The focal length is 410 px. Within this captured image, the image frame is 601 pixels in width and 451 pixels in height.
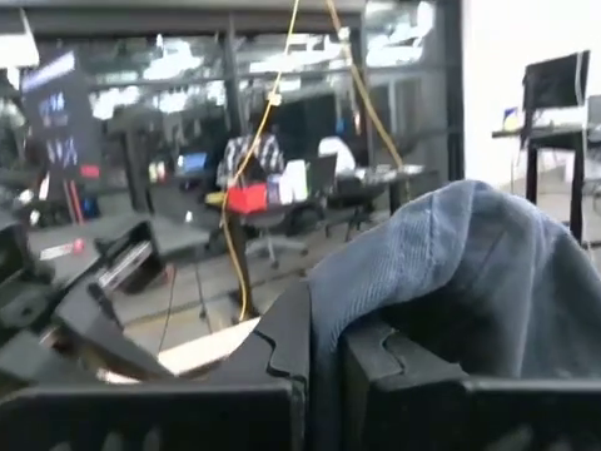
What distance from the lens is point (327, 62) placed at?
4.297 metres

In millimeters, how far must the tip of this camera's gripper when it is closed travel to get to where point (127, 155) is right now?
1455

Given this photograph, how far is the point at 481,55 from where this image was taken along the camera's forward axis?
447.5cm

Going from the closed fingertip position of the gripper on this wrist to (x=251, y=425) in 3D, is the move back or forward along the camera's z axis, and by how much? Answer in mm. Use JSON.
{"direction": "back", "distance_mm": 74}

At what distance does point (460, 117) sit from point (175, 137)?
3.300 m

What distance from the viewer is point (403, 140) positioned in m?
4.746

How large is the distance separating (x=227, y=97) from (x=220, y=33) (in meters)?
0.602

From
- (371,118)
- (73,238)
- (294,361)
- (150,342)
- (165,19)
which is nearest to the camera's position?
(294,361)

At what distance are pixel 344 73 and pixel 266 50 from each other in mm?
887

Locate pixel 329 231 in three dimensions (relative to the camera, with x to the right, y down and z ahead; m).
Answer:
(0.303, 0.060, 4.338)

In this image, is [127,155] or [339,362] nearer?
[339,362]

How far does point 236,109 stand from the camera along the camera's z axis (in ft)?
13.246

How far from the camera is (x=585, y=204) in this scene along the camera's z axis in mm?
3251

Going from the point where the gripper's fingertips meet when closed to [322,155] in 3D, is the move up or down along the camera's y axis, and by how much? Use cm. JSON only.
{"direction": "up", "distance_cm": 51.7}

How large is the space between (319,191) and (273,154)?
120.9 cm

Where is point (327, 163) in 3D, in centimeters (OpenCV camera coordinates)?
(18.7, -44.3, 292.9)

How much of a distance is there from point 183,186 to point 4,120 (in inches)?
64.03

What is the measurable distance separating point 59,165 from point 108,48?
115.47 inches

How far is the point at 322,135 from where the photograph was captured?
4.425 m

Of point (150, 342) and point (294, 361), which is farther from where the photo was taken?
point (150, 342)

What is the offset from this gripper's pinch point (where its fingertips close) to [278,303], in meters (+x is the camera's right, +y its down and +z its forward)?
(-0.009, -0.002, -0.022)

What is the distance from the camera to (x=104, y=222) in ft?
4.903

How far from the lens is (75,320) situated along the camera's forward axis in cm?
21.6

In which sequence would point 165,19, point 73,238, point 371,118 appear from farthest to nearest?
1. point 371,118
2. point 165,19
3. point 73,238

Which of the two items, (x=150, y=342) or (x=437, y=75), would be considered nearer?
(x=150, y=342)

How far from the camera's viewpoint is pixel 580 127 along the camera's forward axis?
2.786 meters

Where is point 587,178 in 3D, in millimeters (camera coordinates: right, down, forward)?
(2001, -328, 2932)
